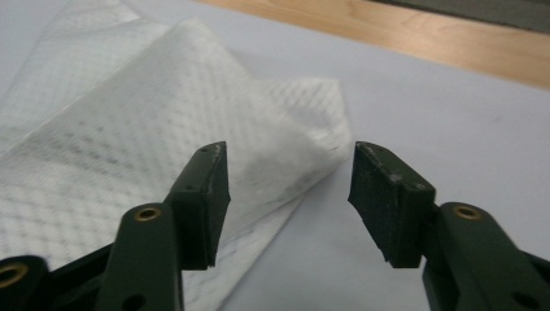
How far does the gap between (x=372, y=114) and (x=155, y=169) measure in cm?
13.9

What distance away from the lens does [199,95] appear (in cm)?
19.3

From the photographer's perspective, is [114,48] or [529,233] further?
[114,48]

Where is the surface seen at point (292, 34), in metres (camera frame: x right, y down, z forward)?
(0.014, -0.094, 0.219)

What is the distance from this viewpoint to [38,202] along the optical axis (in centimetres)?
16.6

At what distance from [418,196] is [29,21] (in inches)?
13.57

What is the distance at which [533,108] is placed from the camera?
6.74 inches

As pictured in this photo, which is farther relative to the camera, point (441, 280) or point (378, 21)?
point (378, 21)

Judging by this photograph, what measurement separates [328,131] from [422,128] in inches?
2.22

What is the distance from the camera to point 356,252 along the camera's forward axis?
0.14m

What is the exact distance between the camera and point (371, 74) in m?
0.19

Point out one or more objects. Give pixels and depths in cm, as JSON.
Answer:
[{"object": "towel", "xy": [130, 156], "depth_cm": 17.7}]

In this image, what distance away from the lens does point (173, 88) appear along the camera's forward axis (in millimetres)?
197

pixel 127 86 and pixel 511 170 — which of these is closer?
pixel 511 170

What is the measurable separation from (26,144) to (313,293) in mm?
204

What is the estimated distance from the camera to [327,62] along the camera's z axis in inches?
7.94

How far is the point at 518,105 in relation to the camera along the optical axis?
0.566ft

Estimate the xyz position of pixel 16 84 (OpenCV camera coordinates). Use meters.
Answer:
(-0.198, -0.054, 0.215)
